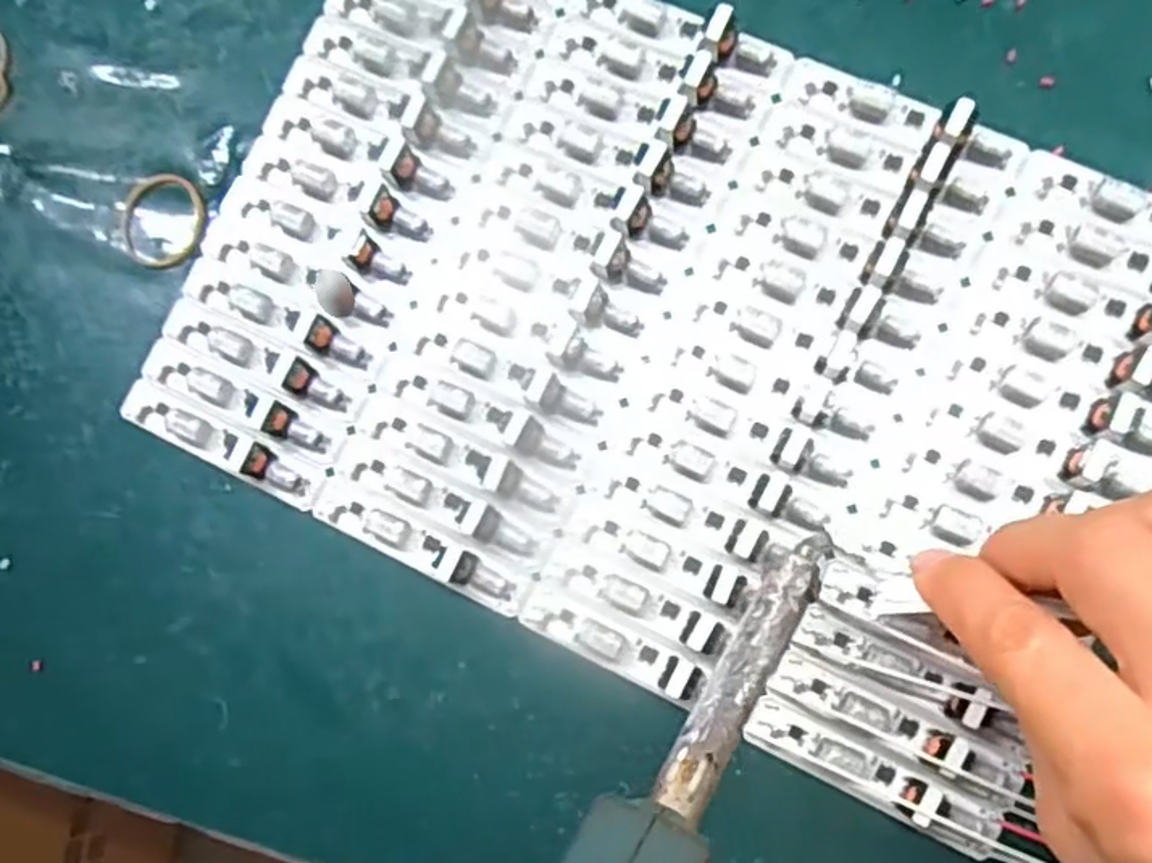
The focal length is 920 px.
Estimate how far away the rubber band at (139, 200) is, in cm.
30.6
